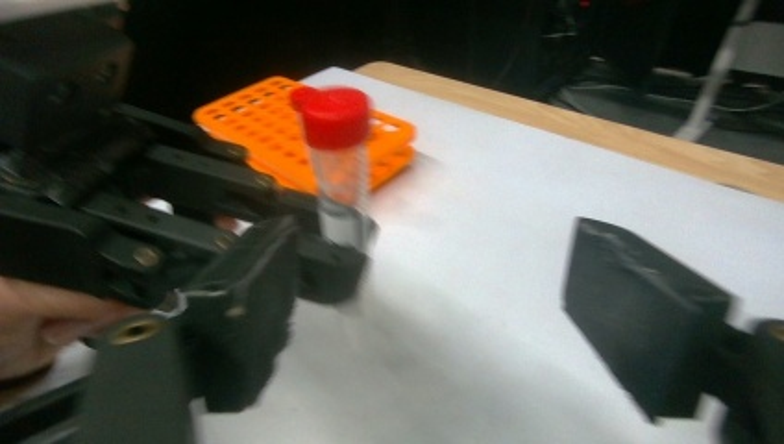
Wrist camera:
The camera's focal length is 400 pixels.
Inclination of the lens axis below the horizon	41°
